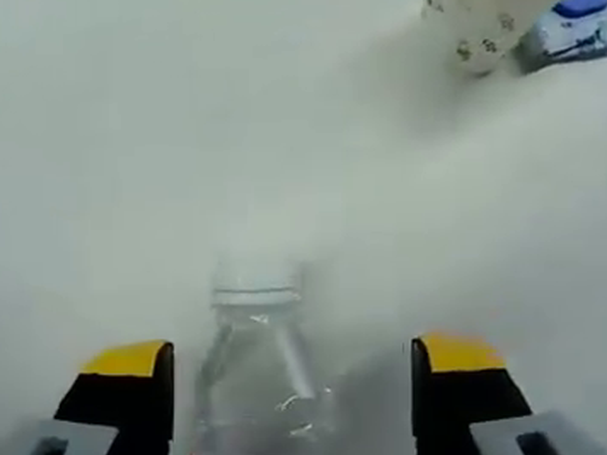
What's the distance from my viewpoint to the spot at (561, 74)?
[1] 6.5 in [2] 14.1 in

1

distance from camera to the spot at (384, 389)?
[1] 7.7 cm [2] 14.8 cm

2

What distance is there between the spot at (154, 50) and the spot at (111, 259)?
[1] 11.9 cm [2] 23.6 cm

1

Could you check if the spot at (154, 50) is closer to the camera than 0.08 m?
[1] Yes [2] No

2

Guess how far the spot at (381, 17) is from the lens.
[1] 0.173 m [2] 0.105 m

1

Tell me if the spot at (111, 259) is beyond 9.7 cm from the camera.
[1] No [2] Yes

2

